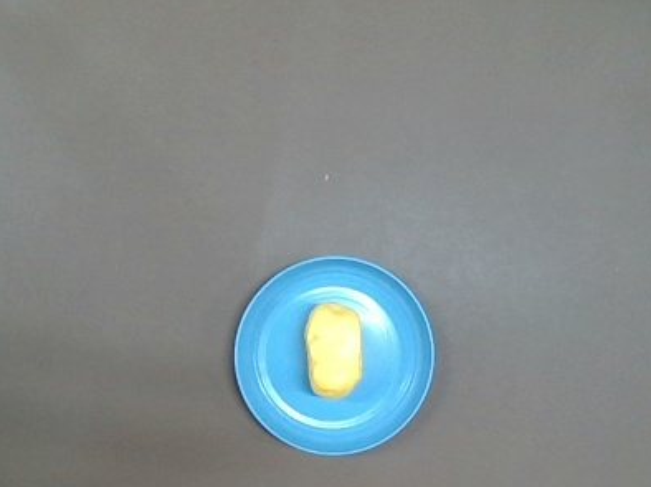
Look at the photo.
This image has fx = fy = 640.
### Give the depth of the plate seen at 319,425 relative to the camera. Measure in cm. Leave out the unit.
65.1

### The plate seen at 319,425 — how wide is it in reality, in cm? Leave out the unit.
19.8

